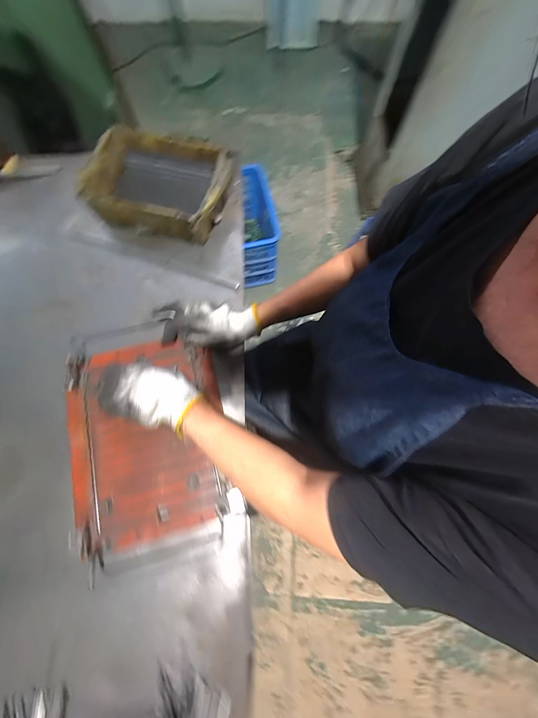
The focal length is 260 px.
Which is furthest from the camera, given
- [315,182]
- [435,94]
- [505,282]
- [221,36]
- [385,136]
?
[221,36]

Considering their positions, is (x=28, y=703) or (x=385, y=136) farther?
(x=385, y=136)

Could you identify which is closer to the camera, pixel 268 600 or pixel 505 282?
pixel 505 282

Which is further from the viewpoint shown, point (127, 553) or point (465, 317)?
point (127, 553)

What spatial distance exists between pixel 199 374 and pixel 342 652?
1.190m

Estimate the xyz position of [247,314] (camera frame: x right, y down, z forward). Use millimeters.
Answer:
(-38, -74, 442)

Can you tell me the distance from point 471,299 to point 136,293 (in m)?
0.513

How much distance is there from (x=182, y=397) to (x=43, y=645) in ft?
1.248

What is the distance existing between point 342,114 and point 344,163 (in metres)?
0.236

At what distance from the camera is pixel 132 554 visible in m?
0.375

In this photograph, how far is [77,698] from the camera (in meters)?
0.333

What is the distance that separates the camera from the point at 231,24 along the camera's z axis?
61.16 inches

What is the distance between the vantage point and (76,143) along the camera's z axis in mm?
1346

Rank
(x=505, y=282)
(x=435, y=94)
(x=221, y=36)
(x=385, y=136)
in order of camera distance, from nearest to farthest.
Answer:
(x=505, y=282), (x=435, y=94), (x=385, y=136), (x=221, y=36)

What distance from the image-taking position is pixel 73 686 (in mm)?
338

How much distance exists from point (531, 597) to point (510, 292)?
16.5 cm

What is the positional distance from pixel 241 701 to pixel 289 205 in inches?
79.48

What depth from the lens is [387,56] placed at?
1.202m

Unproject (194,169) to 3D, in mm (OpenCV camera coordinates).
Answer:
(-152, -380, 521)

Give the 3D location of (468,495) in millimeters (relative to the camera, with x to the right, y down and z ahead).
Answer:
(121, 84, 163)

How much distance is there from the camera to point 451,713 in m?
0.874

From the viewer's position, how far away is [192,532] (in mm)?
385

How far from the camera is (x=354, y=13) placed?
5.080 ft
